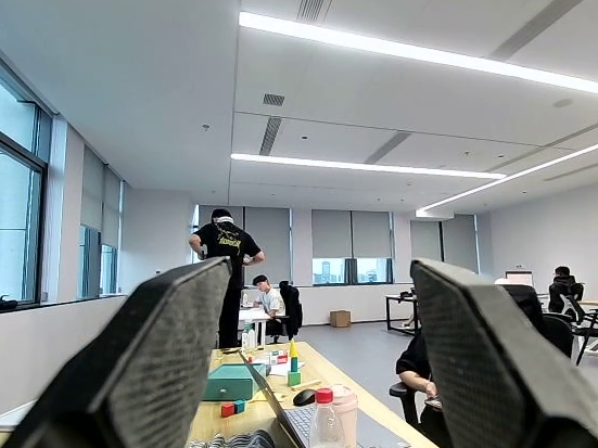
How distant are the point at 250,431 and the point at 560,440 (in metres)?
0.916

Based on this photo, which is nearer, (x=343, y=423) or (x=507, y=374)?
(x=507, y=374)

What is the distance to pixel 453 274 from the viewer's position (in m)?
0.072

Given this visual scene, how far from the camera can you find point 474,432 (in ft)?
0.198

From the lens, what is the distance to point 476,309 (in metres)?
0.062

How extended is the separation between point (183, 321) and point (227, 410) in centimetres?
99.0

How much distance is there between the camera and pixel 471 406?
0.061m

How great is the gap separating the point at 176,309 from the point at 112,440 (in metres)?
0.024

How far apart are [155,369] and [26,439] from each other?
0.019m

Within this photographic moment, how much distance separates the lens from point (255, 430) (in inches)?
31.90

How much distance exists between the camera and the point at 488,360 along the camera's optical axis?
56 millimetres

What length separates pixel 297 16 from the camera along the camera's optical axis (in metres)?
1.670

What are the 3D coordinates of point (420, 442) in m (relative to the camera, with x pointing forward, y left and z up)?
(0.731, -0.281, -0.504)

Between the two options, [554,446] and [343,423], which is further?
[343,423]

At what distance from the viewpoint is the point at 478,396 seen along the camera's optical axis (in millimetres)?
59

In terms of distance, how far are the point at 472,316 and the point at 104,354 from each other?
0.066m

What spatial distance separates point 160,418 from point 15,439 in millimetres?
21

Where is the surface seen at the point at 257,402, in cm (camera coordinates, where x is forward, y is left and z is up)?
(98.9, 12.5, -54.6)

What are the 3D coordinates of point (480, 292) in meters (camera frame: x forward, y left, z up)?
(0.065, -0.037, -0.014)

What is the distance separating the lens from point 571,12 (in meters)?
1.628
